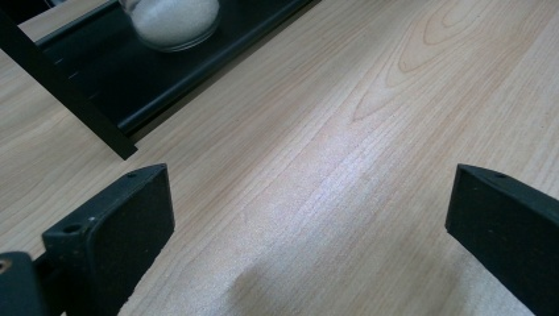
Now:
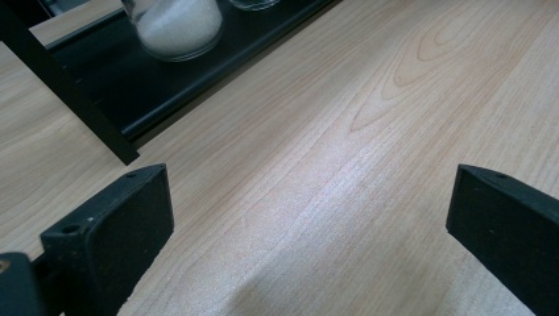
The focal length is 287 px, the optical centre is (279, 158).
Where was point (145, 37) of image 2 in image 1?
[140, 27]
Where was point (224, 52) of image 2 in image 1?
[222, 40]
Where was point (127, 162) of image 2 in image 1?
[124, 157]
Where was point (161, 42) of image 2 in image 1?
[156, 32]
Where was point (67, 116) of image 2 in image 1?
[65, 110]
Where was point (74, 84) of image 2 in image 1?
[65, 78]
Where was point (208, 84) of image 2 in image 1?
[206, 75]
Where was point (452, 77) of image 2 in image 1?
[461, 61]
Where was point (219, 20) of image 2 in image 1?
[216, 7]
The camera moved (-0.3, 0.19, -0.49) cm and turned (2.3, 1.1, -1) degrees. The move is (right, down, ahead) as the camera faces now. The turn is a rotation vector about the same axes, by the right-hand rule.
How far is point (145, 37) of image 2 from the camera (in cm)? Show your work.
Same point in image 1: (140, 27)
Lens distortion: small
Without the rotation = (140, 27) rotated by (-2.3, -1.1, 1) degrees = (138, 37)
Parallax in x = 138 - 145 = -7 px, too small to triangulate
Depth by eye ≈ 20.4 cm
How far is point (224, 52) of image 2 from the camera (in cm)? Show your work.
Same point in image 1: (222, 40)
Lens distortion: small
Without the rotation = (222, 40) rotated by (-2.3, -1.1, 1) degrees = (219, 52)
Parallax in x = 219 - 224 = -5 px, too small to triangulate
Depth by eye ≈ 21.6 cm
